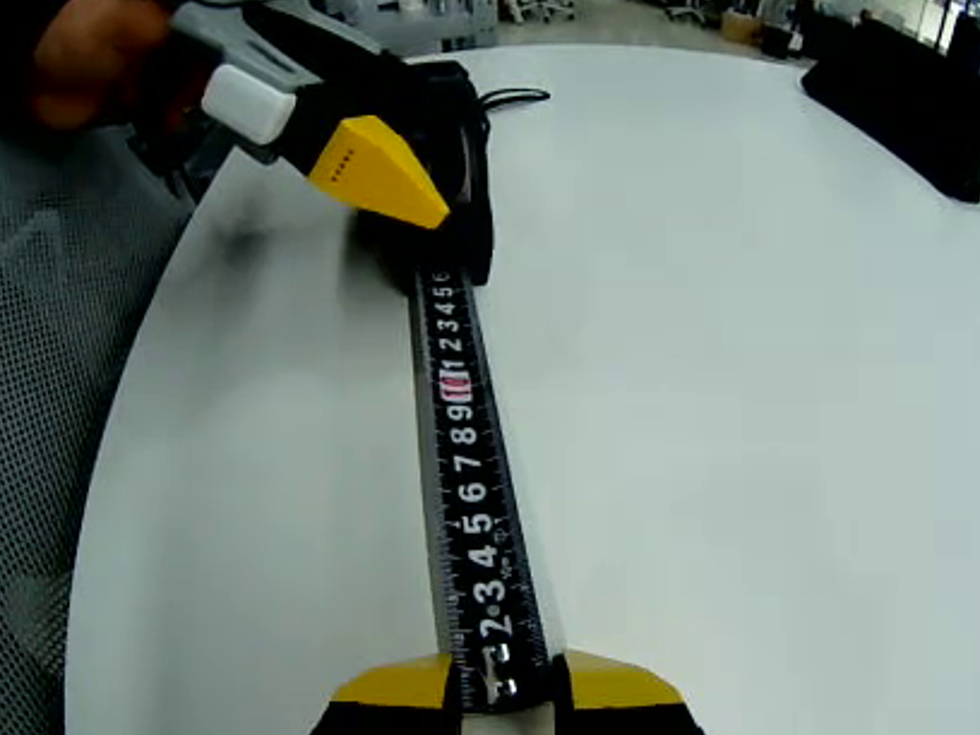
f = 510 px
**Measure the width of the tape measure from the image.**
24 mm

**How far from the camera would you say the tape measure is?**
125 mm

